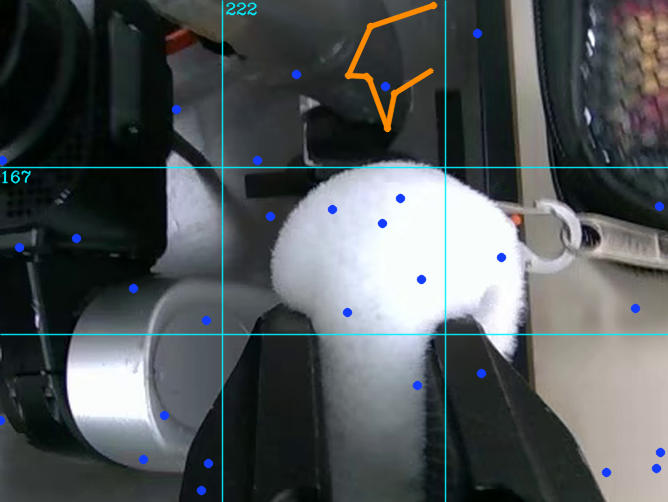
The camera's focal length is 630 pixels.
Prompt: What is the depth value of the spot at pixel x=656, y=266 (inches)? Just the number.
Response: 6.7

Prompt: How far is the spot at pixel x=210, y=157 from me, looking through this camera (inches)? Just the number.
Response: 36.6

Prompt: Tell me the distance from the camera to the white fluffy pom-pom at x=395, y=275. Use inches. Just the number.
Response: 3.2

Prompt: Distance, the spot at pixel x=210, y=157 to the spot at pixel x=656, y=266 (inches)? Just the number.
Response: 32.2

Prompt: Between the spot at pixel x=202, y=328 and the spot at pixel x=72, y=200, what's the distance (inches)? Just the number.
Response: 3.3

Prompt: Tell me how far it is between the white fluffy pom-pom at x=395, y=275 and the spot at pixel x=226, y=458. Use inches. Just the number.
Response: 1.2

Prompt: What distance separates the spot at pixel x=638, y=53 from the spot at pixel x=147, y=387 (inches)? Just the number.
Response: 7.8

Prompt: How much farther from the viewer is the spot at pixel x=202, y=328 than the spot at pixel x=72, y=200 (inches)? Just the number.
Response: 2.2

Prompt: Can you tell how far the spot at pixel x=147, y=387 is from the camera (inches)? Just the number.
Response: 9.5

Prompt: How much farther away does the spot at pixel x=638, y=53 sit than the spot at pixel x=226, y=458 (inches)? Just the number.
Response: 3.9

